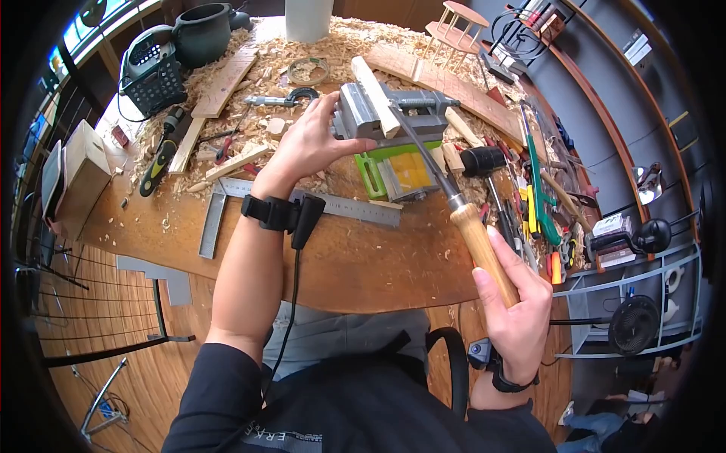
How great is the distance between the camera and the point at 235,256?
229 mm

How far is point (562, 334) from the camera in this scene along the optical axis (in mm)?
1239

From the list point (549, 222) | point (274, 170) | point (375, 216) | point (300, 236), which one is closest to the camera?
point (274, 170)

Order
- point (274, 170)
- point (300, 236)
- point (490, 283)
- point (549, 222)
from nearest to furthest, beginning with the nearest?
point (490, 283) → point (274, 170) → point (300, 236) → point (549, 222)

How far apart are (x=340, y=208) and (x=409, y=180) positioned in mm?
111

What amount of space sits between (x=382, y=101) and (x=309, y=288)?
0.263 meters

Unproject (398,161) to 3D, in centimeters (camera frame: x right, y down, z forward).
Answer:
(5.1, -9.7, 33.7)

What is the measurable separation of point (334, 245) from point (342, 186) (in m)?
0.094

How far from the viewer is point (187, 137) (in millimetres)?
302

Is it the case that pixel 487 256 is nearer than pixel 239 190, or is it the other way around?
pixel 487 256

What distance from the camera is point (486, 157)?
36.9cm

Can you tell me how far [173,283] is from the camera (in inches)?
29.81

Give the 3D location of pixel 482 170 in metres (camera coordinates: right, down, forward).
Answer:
(0.214, -0.099, 0.374)

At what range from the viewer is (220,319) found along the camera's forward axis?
8.77 inches

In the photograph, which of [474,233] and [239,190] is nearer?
[474,233]

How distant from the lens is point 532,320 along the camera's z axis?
14.6cm

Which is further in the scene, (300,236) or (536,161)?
(536,161)

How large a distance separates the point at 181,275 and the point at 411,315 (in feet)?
3.205

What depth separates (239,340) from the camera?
0.222 meters

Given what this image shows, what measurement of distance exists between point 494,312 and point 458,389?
40.5 cm

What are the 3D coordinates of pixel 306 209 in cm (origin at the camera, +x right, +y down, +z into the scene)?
(-7.1, -1.9, 27.9)

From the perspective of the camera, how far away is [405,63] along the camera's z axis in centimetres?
42.5

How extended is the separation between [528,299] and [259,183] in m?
0.291
